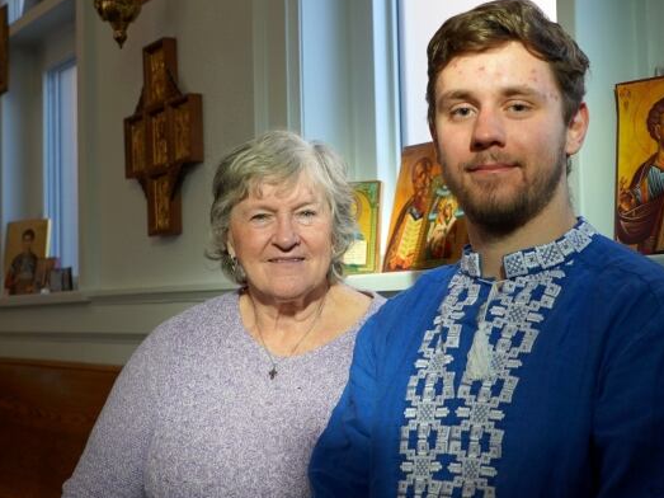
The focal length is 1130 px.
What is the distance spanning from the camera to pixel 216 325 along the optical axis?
2695 millimetres

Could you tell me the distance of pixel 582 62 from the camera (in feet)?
6.10

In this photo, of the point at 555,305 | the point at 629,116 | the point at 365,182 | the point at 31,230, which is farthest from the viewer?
the point at 31,230

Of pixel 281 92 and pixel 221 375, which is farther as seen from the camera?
pixel 281 92

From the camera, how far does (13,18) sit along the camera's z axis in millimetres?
5793

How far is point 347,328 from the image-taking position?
8.51 ft

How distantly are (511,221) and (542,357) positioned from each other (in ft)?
0.79

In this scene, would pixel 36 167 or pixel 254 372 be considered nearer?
pixel 254 372

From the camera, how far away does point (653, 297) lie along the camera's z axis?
1642 millimetres

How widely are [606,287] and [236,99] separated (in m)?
2.04

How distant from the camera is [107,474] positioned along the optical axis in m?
2.59

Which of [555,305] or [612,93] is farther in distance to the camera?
[612,93]

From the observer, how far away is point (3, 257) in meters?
5.82

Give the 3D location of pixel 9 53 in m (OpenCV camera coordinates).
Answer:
(-1.66, -1.00, 5.82)

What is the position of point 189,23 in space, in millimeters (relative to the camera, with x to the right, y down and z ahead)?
(-484, -768, 3841)

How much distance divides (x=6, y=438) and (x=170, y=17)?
5.69ft

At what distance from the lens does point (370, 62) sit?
3366 millimetres

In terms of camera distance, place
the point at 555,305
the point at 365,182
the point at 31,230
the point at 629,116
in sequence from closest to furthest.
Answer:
the point at 555,305
the point at 629,116
the point at 365,182
the point at 31,230

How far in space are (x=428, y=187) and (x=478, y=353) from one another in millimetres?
1147

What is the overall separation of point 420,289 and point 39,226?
3.79m

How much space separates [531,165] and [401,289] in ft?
3.74

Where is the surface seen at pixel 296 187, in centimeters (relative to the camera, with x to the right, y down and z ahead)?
(-8, -14, 259)

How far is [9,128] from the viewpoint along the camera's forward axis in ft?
19.6
